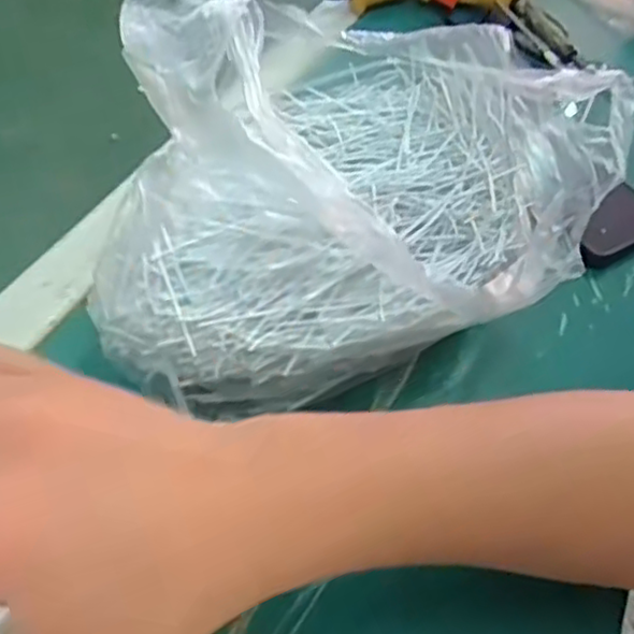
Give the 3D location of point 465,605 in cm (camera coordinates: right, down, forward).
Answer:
(6.2, 12.1, 29.9)

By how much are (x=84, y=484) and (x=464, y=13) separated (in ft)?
2.013

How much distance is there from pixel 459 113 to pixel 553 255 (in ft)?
0.316

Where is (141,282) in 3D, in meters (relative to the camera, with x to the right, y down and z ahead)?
(-0.080, -0.016, 0.328)

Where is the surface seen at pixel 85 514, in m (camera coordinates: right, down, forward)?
(-0.060, 0.051, 0.184)

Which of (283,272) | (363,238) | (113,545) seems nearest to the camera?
(113,545)

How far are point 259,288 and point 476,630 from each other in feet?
0.562

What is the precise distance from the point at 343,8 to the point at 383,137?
299 millimetres

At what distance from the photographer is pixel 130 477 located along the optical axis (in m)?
0.195

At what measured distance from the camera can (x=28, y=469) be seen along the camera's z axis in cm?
18.4

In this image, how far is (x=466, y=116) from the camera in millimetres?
399

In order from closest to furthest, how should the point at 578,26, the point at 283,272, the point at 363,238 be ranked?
the point at 363,238 → the point at 283,272 → the point at 578,26

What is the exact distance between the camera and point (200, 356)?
31.4 cm

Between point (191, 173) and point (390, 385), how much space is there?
0.475ft

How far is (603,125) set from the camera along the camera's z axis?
0.401 meters

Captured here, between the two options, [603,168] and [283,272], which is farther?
[603,168]

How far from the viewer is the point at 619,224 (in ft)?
1.506

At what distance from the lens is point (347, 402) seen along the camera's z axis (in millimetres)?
364

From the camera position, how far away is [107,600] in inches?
7.08

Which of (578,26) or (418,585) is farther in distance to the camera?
(578,26)

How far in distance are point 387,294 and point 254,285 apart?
61 millimetres

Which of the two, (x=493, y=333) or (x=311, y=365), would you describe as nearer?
(x=311, y=365)

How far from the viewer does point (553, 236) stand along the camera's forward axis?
0.369 meters
